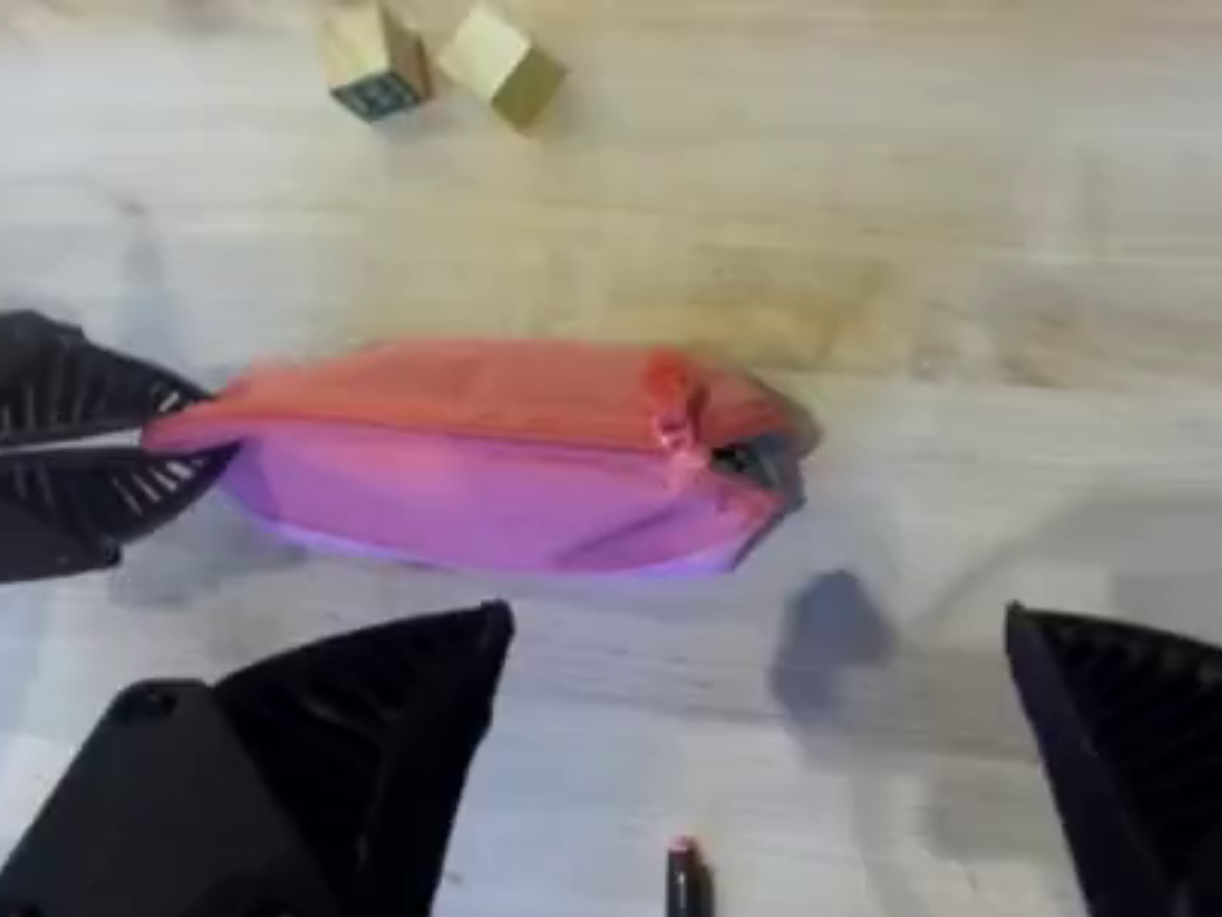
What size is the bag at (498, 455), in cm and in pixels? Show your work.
Physical size ≈ 21.5 cm
Opposite edges: (146, 444), (775, 465)
Size in pixels = √((775 - 146)² + (465 - 444)²) = 629 px
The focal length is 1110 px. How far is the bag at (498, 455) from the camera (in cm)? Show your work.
Distance = focal length · physical size / size in pixels = 1110 · 21.5 / 629 = 37.9 cm
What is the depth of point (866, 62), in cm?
42.9
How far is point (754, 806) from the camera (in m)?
0.418
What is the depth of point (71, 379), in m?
0.362
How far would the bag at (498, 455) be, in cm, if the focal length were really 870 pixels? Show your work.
Distance = focal length · physical size / size in pixels = 870 · 21.5 / 629 = 29.7 cm
